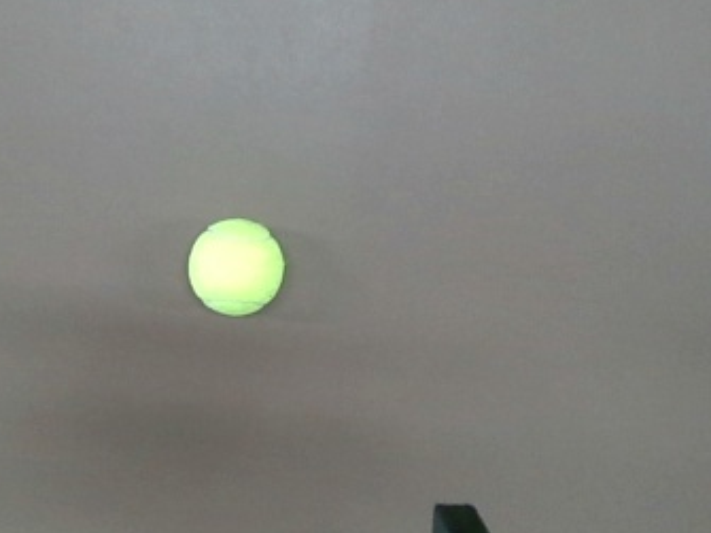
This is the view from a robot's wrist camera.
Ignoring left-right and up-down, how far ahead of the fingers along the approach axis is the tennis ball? 38 centimeters.
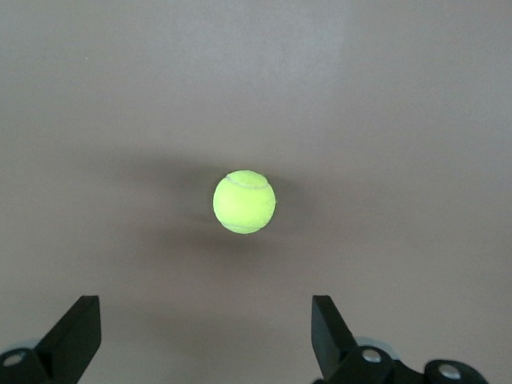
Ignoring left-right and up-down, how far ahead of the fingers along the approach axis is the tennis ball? 20 centimeters.
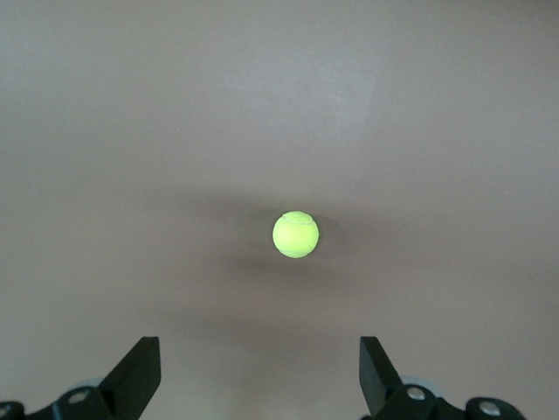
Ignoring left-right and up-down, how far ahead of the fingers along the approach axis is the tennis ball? 30 centimeters.
